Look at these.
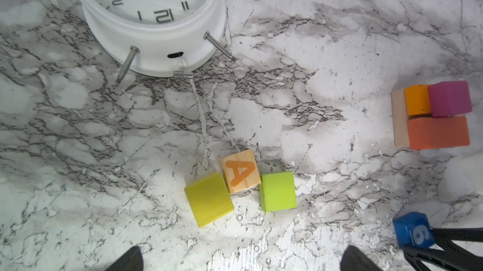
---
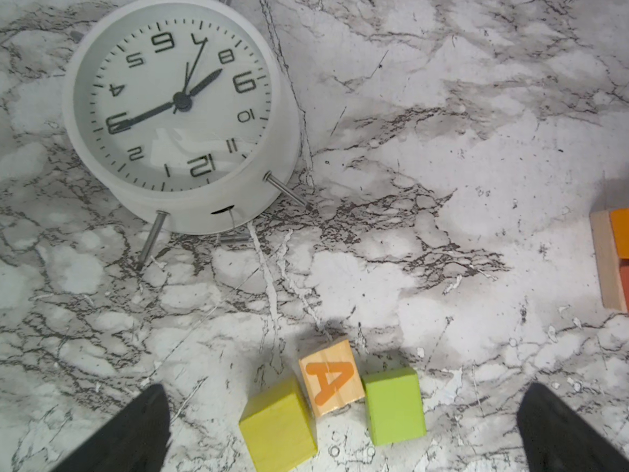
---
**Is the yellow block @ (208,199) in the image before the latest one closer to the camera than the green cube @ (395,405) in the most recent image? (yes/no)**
yes

